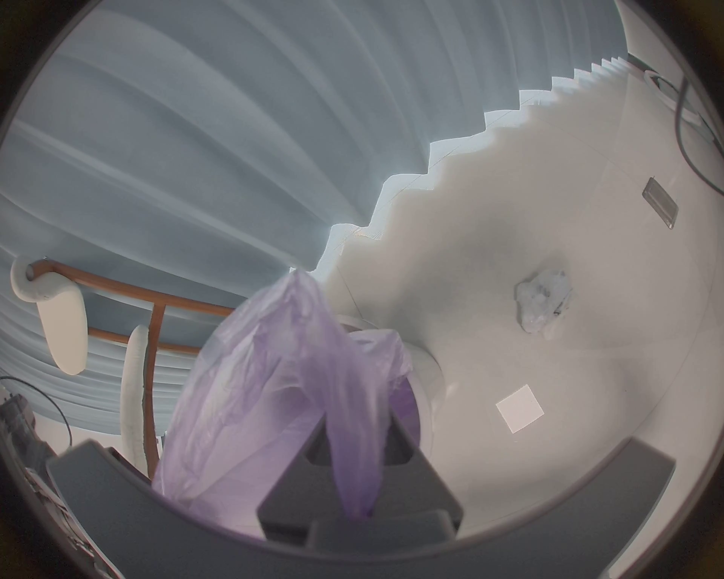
(1) How far back from the lens is the point at (x=535, y=328)?
Solution: Around 262 mm.
(2) How far from the point at (x=535, y=328) is the point at (x=252, y=157)?
Solution: approx 630 mm
(3) what depth is the point at (x=466, y=290) at
Solution: Looks like 376 mm.
(4) depth of the point at (x=248, y=165)
Solution: Roughly 346 mm from the viewpoint.
